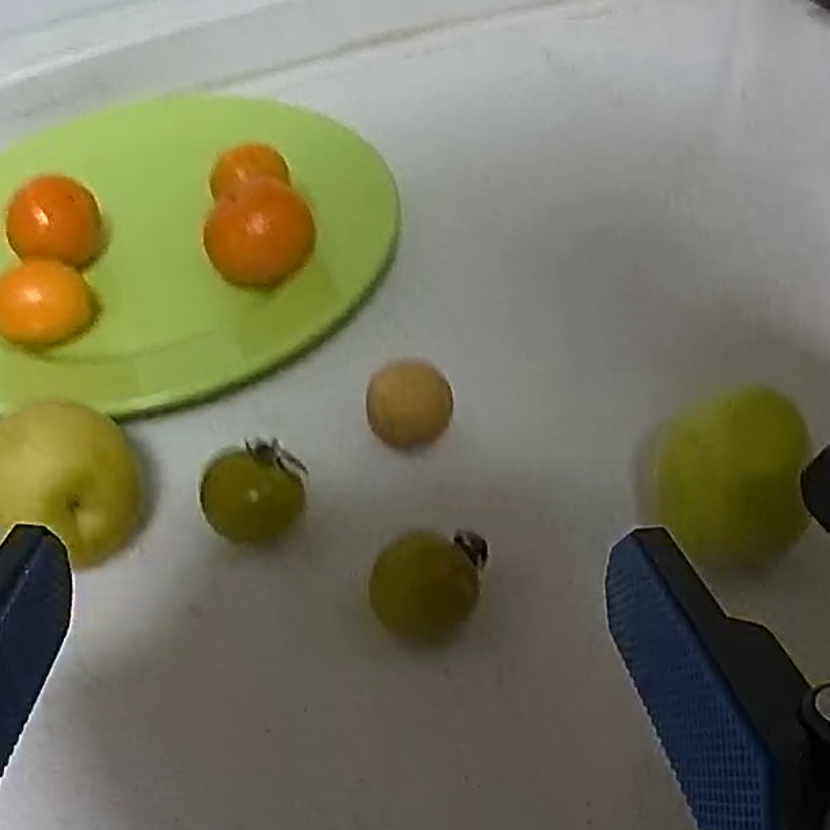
Need depth of the smaller brown fruit seen at (404, 402) from the camera.
Approximately 24.9 cm.
To pick up the small green tomato seen at (253, 488), how wide is it across?
Approximately 2.9 cm.
Please work out how wide the smaller brown fruit seen at (404, 402) is.
Approximately 2.7 cm.
Give the depth of the small green tomato seen at (253, 488) relative to the camera.
Approximately 22.5 cm.
What is the direct line distance between the oval lime-green plate seen at (178, 334) and the small green tomato seen at (253, 488)?
Approximately 9.5 cm.
